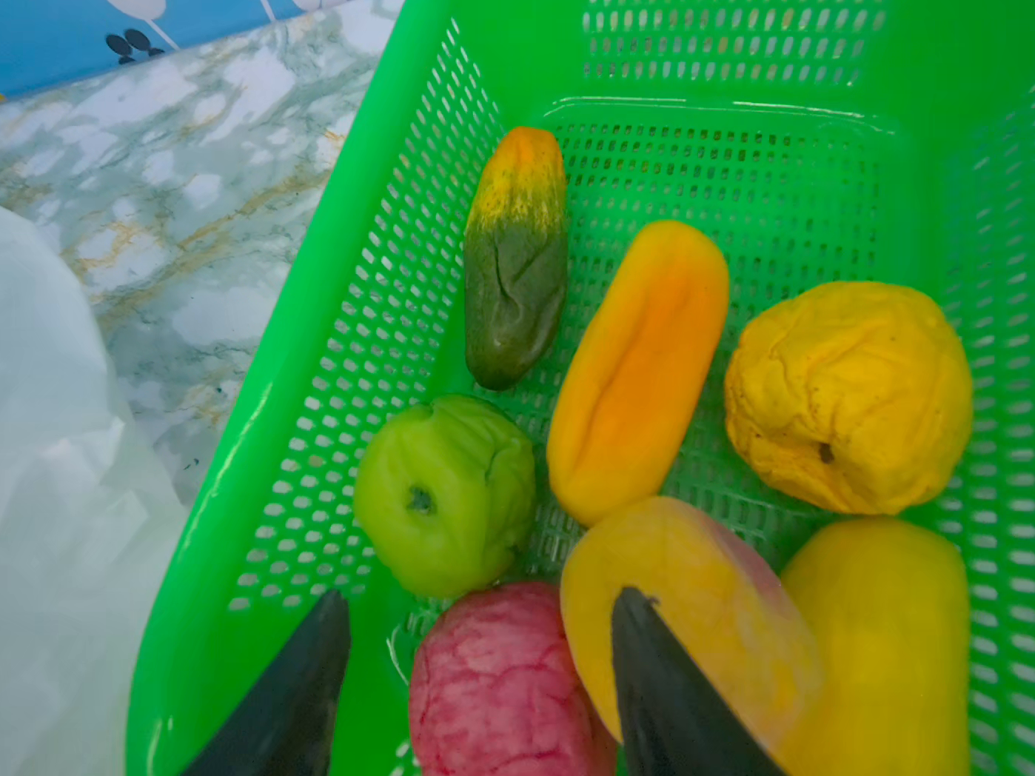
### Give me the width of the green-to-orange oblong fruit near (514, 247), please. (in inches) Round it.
2 in

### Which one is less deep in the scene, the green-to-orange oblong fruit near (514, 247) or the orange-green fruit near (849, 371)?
the orange-green fruit

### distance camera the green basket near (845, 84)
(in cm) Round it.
24 cm

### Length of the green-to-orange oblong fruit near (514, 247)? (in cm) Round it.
11 cm

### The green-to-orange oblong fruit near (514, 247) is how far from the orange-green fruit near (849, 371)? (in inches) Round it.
5 in

